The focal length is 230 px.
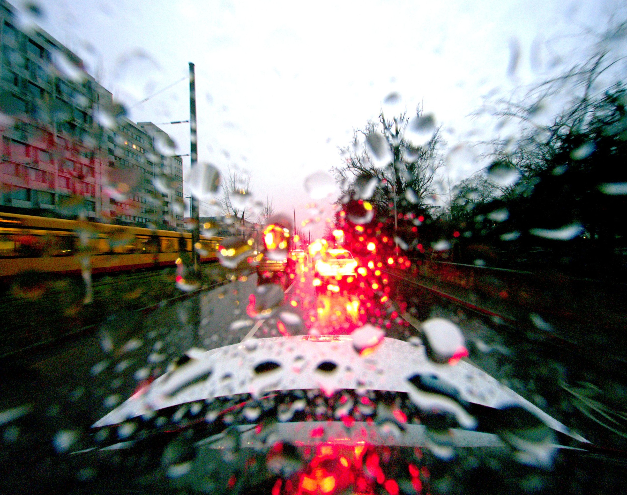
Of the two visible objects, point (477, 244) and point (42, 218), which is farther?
point (477, 244)

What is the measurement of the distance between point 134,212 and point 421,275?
7422cm

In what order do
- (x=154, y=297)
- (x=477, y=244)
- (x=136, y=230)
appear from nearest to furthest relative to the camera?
(x=154, y=297), (x=477, y=244), (x=136, y=230)

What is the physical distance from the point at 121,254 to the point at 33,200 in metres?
31.1

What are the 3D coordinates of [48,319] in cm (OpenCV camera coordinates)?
(-580, 156, 506)

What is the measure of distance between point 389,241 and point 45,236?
21.2m

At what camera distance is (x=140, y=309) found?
5676 millimetres

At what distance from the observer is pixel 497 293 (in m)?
6.29

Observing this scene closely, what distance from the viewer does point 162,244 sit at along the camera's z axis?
1769cm

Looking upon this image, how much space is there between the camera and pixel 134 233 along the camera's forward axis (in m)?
15.1

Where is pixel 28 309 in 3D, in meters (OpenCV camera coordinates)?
(-7.55, 1.63, 6.11)

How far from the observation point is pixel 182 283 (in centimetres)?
985

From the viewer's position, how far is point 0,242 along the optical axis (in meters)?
8.72

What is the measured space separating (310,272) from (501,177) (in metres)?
7.66

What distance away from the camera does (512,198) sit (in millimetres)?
8709

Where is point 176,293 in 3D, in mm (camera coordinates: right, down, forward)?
(-4595, 1527, 7620)

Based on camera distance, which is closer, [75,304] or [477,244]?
[75,304]

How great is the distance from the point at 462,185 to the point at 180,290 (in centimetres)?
1235

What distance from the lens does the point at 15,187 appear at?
2927 cm

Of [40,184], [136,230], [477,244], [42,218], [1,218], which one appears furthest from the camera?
[40,184]

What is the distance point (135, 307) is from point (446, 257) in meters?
13.9

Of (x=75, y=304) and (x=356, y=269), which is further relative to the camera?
(x=356, y=269)

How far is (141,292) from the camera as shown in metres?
7.40
